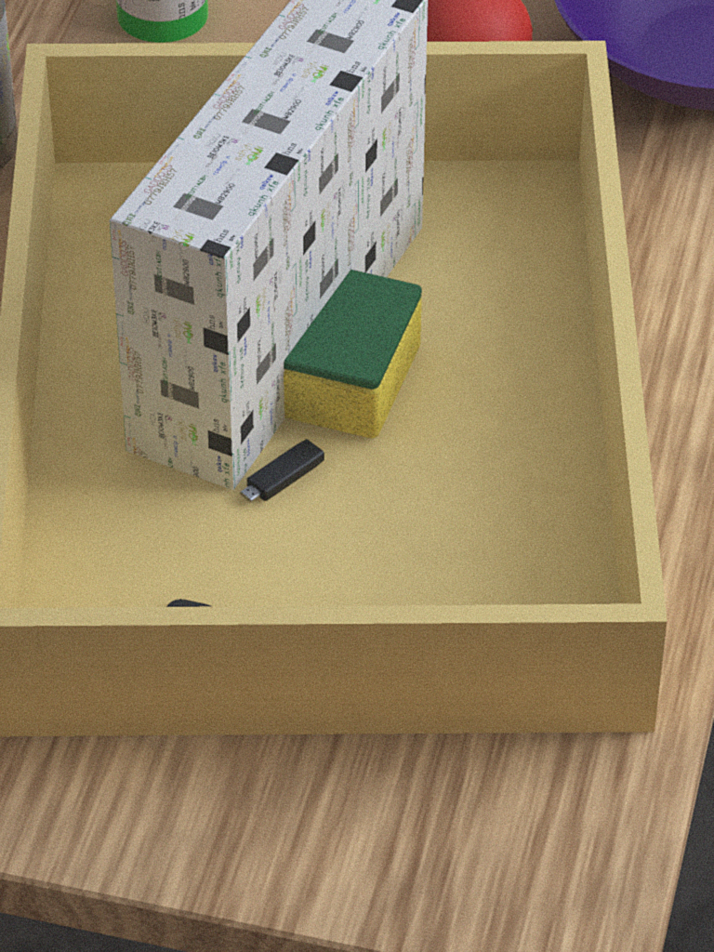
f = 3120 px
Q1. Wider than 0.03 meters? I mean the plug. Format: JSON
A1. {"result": false}

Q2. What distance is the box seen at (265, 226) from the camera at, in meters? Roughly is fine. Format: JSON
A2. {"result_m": 1.4}

